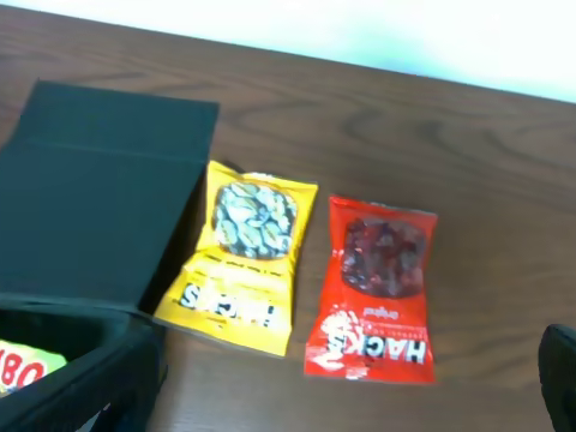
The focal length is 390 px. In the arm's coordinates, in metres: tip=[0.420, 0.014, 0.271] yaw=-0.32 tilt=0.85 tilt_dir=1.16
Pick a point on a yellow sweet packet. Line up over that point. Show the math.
Yellow sweet packet: at (228, 299)
Going straight down, the gripper lands at: (312, 378)
Error right in the picture ~ -0.077 m
Error up in the picture ~ 0.063 m
Picture right, in the arm's axes = (cos(yaw), sin(yaw)) = (cos(-0.32), sin(-0.32)) = (0.949, -0.315)
Picture up, in the arm's axes = (-sin(yaw), cos(yaw)) = (0.315, 0.949)
Move = error right * picture right + error up * picture up = -0.077 * (0.949, -0.315) + 0.063 * (0.315, 0.949) = (-0.053, 0.084) m
Goal = tip + move = (0.420, 0.014) + (-0.053, 0.084) = (0.367, 0.098) m
Length of the move = sqrt((-0.053)**2 + 0.084**2) = 0.099 m
Lined up before moving (within 0.02 m)? 0.099 >= 0.02, so no
